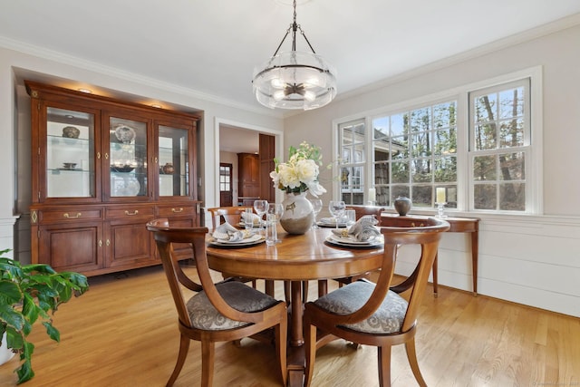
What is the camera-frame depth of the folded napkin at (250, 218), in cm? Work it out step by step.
Opposite edges: (241, 216), (260, 219)
True size across the line of sight ≈ 13.9 cm
Apparent size = √((260 − 241)² + (219 − 216)²) = 19 px
Focal length ≈ 270 px
Depth = focal length × true size / apparent size = 270 × 13.9 / 19 = 197.5 cm
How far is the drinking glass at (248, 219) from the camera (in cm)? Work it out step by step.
Opposite edges: (247, 207), (248, 229)
True size across the line of sight ≈ 14.4 cm
Apparent size = √((248 − 247)² + (229 − 207)²) = 22 px
Depth = focal length × true size / apparent size = 270 × 14.4 / 22 = 176.7 cm
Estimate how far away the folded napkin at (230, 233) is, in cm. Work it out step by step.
Opposite edges: (213, 231), (253, 233)
True size across the line of sight ≈ 22.8 cm
Apparent size = √((253 − 213)² + (233 − 231)²) = 40 px
Depth = focal length × true size / apparent size = 270 × 22.8 / 40 = 153.9 cm
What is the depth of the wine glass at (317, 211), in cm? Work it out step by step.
Opposite edges: (314, 198), (316, 226)
True size across the line of sight ≈ 19.1 cm
Apparent size = √((316 − 314)² + (226 − 198)²) = 28 px
Depth = focal length × true size / apparent size = 270 × 19.1 / 28 = 184.2 cm
